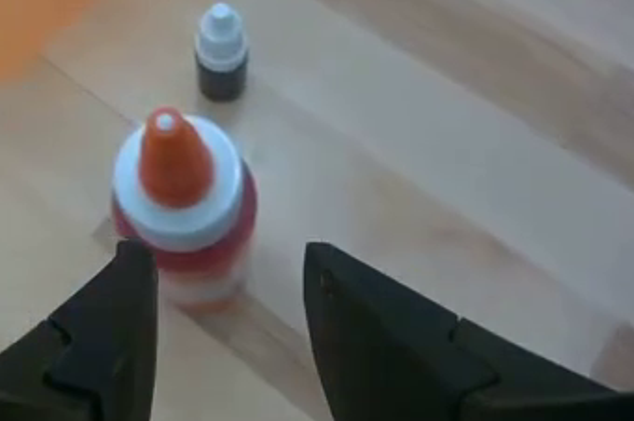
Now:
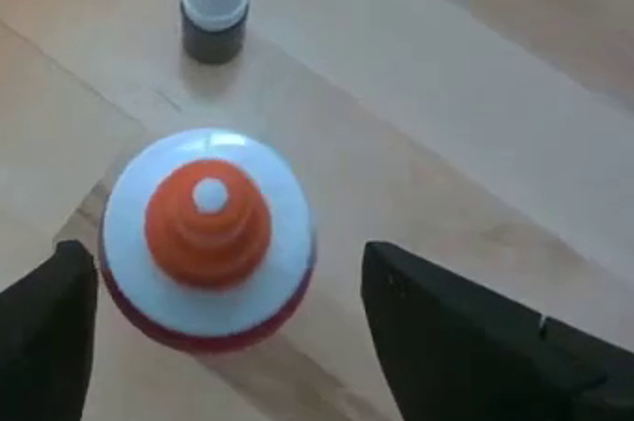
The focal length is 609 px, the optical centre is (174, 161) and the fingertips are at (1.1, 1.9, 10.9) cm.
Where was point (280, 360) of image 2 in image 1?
[267, 329]
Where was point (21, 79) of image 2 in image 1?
[71, 112]
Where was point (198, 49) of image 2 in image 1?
[209, 88]
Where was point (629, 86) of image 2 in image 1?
[555, 121]
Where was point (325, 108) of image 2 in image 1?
[311, 136]
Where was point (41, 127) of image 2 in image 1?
[85, 149]
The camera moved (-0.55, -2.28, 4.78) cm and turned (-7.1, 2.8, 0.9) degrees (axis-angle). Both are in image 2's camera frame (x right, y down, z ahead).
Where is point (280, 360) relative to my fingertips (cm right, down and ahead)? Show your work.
Same point in image 1: (267, 329)
Lens distortion: small
Corrected for the turn = (267, 329) rotated by (7.1, -2.8, -0.9) degrees = (237, 248)
Shift in y = 248 - 360 = -112 px
Pixels from centre = 248 - 161 = 87 px
Depth = (focal length * move down - pixels from centre * move ahead) / shift = (609 * (-2.28) - 87 * 4.78) / (-112) = (-1388.52 - 415.86) / (-112) = -1804.38 / (-112) = 16.1 cm
Right of the camera = (x - centre x) * depth / focal length = (280 - 174) * 16.1 / 609 = 2.8 cm
Down from the camera = (y - centre y) * depth / focal length = (360 - 161) * 16.1 / 609 = 5.3 cm
Offset = (right, down, depth) - fingertips = (2.8, 5.3, 16.1) - (1.1, 1.9, 10.9) = (1.7, 3.4, 5.2) cm
Between the fingers? no
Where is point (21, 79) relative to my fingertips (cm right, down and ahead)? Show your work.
Same point in image 1: (71, 112)
Lens distortion: small
Corrected for the turn = (71, 112) rotated by (7.1, -2.8, -0.9) degrees = (37, 36)
Shift in y = 36 - 79 = -43 px
Pixels from centre = 36 - 161 = -125 px
Depth = (focal length * move down - pixels from centre * move ahead) / shift = (609 * (-2.28) - (-125) * 4.78) / (-43) = (-1388.52 - (-597.5)) / (-43) = -791.02 / (-43) = 18.4 cm
Right of the camera = (x - centre x) * depth / focal length = (21 - 174) * 18.4 / 609 = -4.6 cm
Down from the camera = (y - centre y) * depth / focal length = (79 - 161) * 18.4 / 609 = -2.5 cm
Offset = (right, down, depth) - fingertips = (-4.6, -2.5, 18.4) - (1.1, 1.9, 10.9) = (-5.7, -4.4, 7.5) cm
Between the fingers? no
